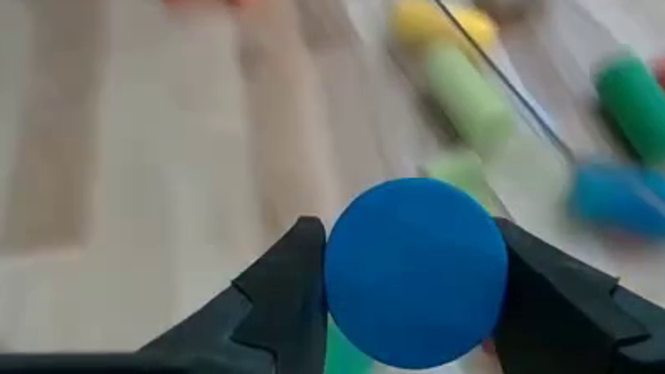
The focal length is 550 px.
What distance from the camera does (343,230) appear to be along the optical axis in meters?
0.090

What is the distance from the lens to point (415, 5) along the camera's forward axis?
0.336 m

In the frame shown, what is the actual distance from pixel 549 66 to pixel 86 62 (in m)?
0.304

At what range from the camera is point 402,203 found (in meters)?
0.089

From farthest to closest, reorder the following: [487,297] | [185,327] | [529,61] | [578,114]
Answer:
[529,61], [578,114], [487,297], [185,327]

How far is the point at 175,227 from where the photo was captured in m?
0.292

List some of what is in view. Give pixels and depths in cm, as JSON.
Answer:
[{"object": "blue cylinder block", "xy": [415, 272], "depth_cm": 8.8}]

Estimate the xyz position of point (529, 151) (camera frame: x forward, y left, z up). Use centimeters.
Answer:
(31.3, -11.5, 2.1)

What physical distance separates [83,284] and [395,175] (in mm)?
169

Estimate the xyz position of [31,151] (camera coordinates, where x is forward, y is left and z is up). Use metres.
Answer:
(0.319, 0.173, 0.021)

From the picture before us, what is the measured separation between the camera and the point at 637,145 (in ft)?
0.978

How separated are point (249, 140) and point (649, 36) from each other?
0.283 meters

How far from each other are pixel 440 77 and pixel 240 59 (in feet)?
0.433

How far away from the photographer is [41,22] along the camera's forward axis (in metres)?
0.377

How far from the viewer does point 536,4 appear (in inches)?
14.86

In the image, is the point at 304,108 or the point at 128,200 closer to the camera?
the point at 128,200

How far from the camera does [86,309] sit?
269 millimetres

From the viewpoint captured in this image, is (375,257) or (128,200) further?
(128,200)
